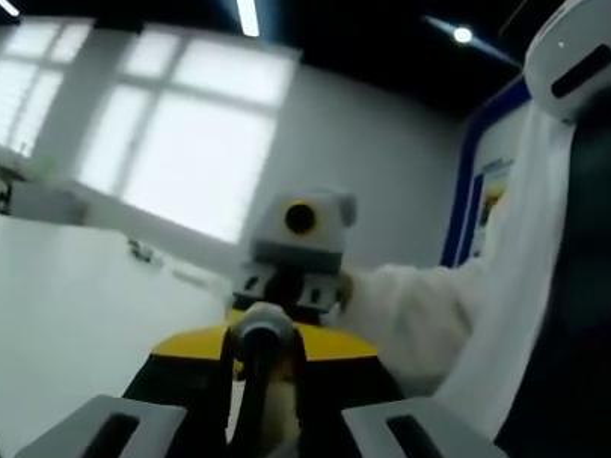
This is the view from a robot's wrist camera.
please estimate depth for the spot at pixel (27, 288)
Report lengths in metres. 0.54 meters
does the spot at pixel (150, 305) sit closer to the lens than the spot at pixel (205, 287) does yes
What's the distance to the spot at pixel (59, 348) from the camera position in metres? 0.42 meters
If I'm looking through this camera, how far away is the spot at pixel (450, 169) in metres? 2.51 meters
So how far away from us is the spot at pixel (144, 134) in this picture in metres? 2.29 meters
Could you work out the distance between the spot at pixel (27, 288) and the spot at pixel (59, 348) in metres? 0.26 meters
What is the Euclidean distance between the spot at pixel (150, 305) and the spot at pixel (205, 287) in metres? 0.55 meters
